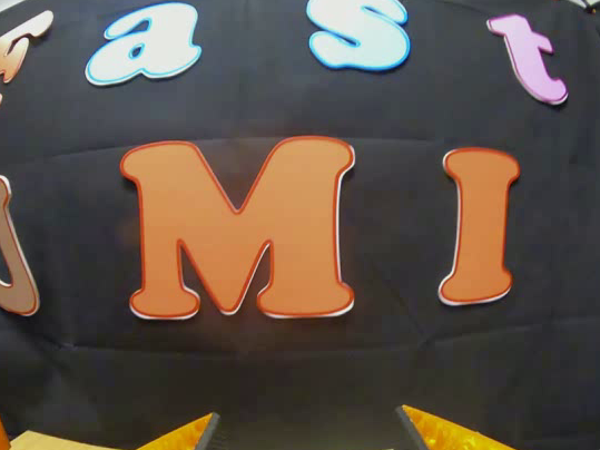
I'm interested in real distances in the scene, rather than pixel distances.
Straight-line distance, the spot at <449, 356> to the spot at <483, 330>: 3.1 inches.
The vector from the spot at <311, 9> to the spot at <569, 90> has a length of 22.0 inches.
Seen from the camera, the spot at <449, 356> lies at a depth of 20.9 inches.
The depth at the spot at <471, 420> is 21.3 inches.
The spot at <311, 9> has a depth from the camera of 20.8 inches.
